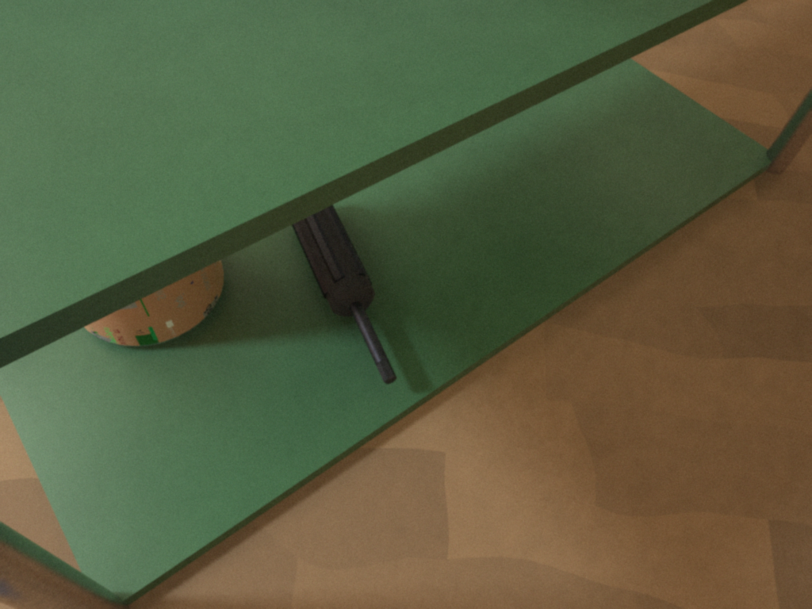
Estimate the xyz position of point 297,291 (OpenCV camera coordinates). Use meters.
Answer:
(-0.057, -0.007, 0.334)

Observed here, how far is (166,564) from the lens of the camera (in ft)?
0.83

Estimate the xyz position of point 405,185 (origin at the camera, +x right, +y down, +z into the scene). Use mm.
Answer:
(0, -72, 383)

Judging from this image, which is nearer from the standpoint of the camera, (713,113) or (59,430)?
(59,430)

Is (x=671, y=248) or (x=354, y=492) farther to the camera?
(x=671, y=248)

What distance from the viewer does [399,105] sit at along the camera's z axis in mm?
168

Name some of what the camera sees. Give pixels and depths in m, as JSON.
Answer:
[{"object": "screwdriver", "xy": [342, 277], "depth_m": 0.309}]

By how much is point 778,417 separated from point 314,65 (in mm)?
281

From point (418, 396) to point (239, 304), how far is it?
104 millimetres

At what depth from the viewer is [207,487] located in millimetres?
272

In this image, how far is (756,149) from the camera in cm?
42.1

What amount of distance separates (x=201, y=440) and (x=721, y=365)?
26.2cm

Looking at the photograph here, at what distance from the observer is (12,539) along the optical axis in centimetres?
16.6

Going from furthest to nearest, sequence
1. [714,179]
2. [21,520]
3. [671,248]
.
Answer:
[714,179]
[671,248]
[21,520]

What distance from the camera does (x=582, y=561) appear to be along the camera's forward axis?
271mm

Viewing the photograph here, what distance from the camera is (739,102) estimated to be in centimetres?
46.3

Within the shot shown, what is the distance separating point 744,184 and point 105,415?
1.302 feet

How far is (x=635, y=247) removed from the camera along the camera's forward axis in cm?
36.5
